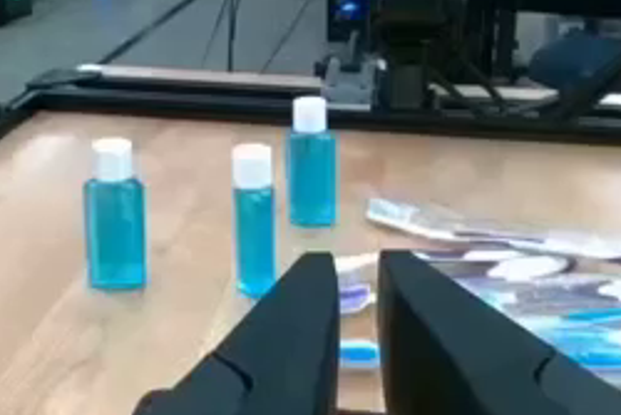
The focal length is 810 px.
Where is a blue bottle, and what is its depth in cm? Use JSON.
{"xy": [113, 192], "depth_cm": 46.3}
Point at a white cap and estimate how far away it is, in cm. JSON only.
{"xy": [252, 155], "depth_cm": 45.3}
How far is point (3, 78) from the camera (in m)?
3.996
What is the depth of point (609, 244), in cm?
52.5
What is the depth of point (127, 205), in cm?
46.9
